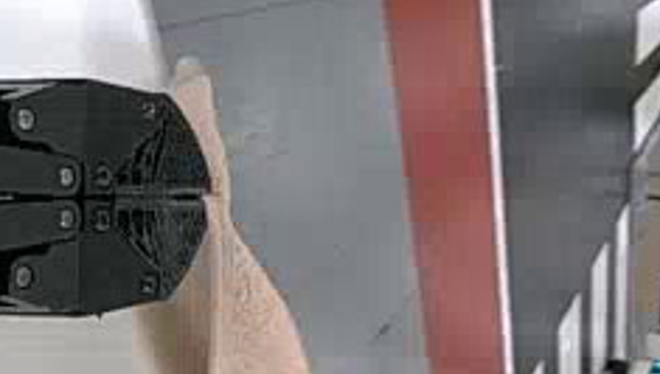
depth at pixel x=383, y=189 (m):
2.26
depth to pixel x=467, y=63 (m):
2.74
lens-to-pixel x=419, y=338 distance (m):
2.59
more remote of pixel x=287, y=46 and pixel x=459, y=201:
pixel x=459, y=201
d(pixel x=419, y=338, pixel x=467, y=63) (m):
1.25
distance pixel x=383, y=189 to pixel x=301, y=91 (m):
0.58
